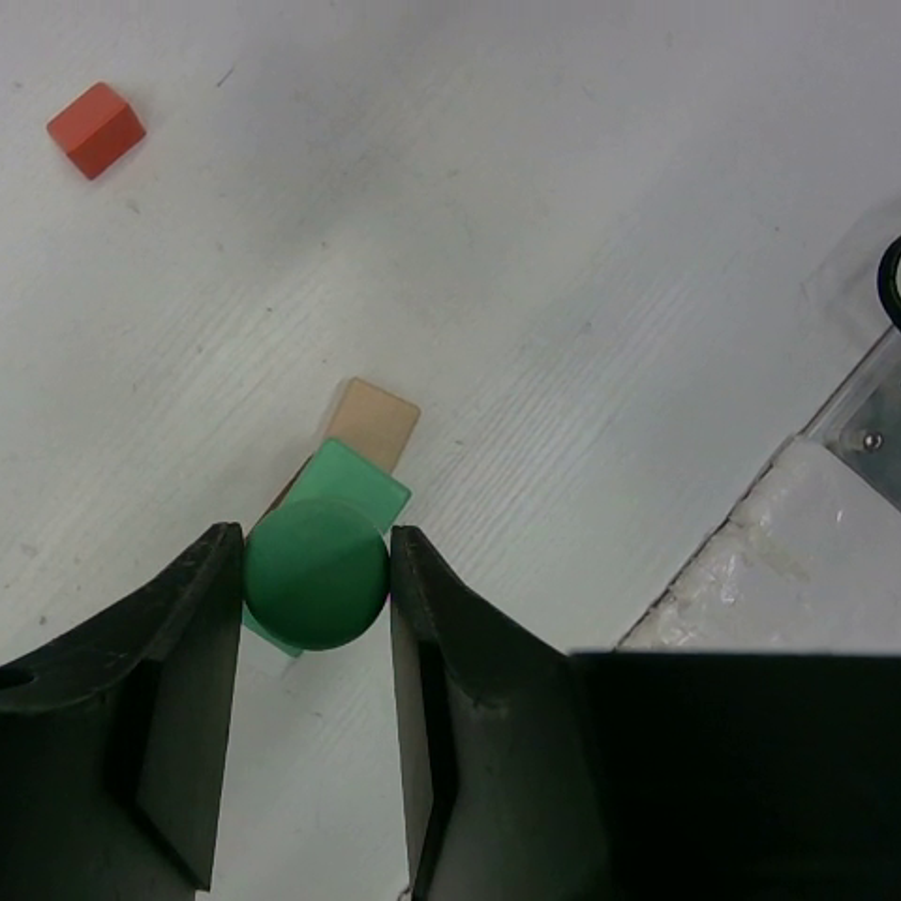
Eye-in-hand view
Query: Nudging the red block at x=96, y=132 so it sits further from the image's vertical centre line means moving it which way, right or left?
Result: Left
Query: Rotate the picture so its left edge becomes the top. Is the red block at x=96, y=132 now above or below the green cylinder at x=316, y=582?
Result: Above
